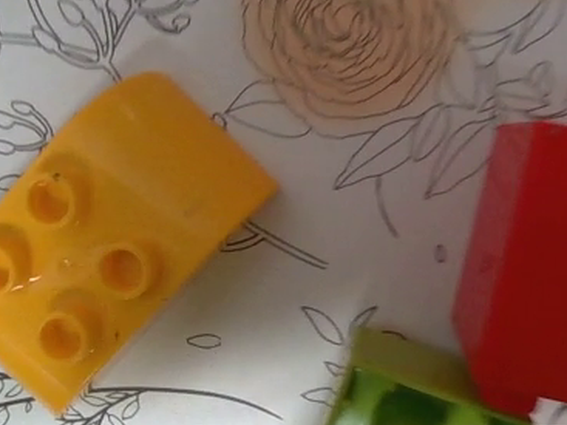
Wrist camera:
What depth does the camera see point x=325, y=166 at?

11.5 cm

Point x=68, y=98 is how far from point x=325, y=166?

5.1 cm

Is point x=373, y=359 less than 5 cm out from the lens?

No

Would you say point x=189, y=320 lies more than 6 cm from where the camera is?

Yes

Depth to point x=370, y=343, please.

11.0 cm

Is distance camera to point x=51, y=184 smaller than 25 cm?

Yes

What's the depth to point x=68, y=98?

12.1 cm

